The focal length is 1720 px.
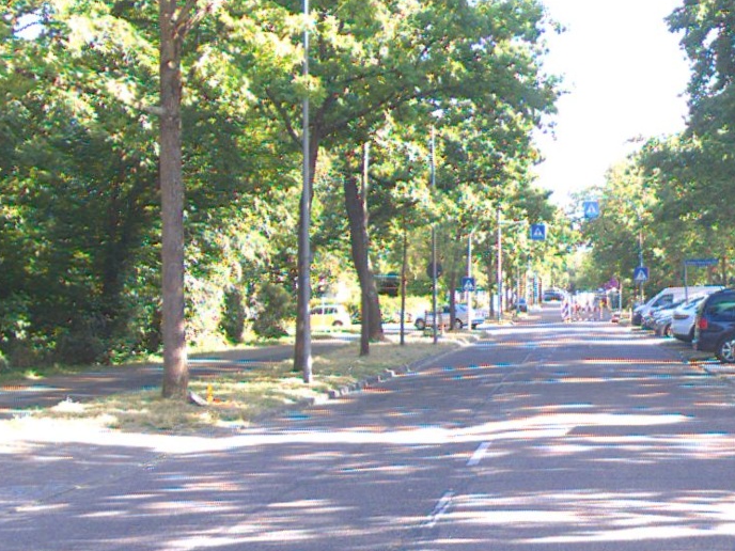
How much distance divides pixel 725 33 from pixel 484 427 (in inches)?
597

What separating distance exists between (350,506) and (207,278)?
145ft

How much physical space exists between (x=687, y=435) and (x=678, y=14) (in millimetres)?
13926

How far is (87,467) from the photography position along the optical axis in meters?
19.1

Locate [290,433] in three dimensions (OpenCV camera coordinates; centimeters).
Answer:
(-101, 200, 2337)

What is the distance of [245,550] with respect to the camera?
471 inches

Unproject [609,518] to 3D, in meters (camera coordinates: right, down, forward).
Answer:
(1.72, 1.66, 12.26)

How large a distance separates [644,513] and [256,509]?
134 inches

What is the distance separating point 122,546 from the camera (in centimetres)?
1269

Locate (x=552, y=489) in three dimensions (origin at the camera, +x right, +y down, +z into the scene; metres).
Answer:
(1.54, 1.71, 14.40)

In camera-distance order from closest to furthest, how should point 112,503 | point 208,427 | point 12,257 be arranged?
point 112,503, point 208,427, point 12,257

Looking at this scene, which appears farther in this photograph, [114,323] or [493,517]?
[114,323]

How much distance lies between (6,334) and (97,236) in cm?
486

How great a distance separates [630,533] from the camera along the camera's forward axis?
1147 centimetres

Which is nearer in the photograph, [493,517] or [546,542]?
[546,542]

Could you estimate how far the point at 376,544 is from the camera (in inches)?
460

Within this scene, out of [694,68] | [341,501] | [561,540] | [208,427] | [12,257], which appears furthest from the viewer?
[12,257]

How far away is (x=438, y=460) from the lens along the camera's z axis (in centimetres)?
1816

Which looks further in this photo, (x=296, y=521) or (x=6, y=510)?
(x=6, y=510)

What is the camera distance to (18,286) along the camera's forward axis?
45789 millimetres

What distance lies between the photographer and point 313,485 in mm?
16168

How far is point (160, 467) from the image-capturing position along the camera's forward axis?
19.2 metres

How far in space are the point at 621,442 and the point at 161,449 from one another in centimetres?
579
